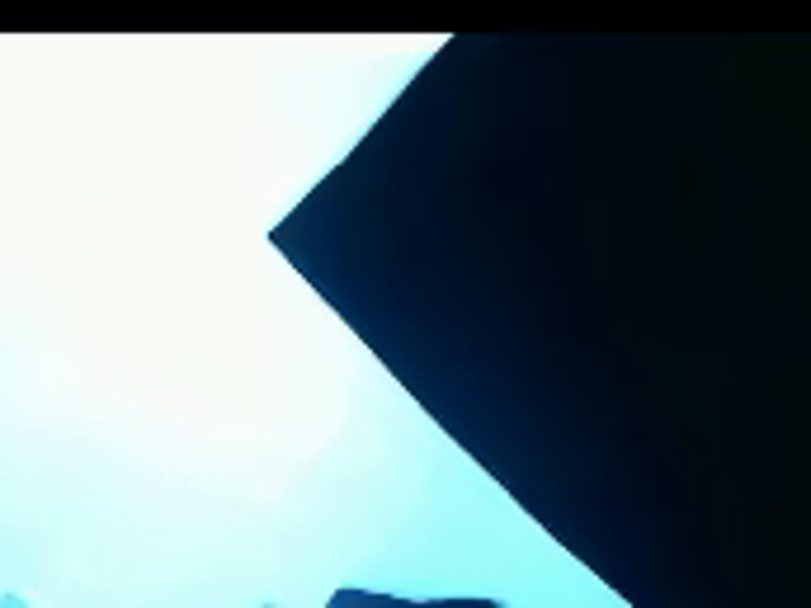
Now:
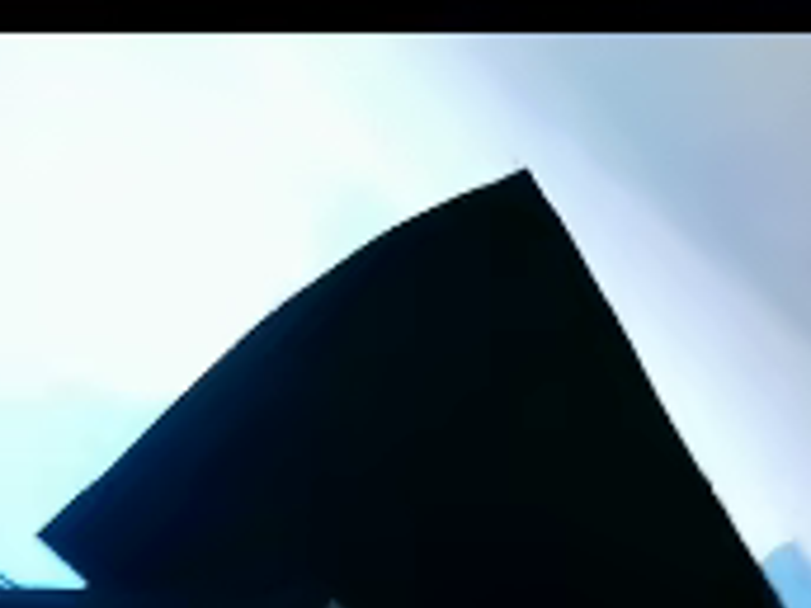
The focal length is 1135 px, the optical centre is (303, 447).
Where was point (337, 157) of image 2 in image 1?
out of view
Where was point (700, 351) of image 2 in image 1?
out of view
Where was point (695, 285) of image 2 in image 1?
out of view
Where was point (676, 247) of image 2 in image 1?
out of view
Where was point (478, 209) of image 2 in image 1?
out of view
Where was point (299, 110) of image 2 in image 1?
out of view
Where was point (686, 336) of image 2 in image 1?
out of view
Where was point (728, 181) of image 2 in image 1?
out of view
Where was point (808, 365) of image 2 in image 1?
out of view
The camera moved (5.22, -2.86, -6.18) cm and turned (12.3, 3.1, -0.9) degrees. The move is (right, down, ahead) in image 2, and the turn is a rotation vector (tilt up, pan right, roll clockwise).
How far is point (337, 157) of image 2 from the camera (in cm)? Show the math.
Match in image 1: out of view, so can't triangulate
Depth by eye ~ 42.3 cm
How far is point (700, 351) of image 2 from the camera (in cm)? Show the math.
Match in image 1: out of view, so can't triangulate
Depth by eye ~ 45.5 cm
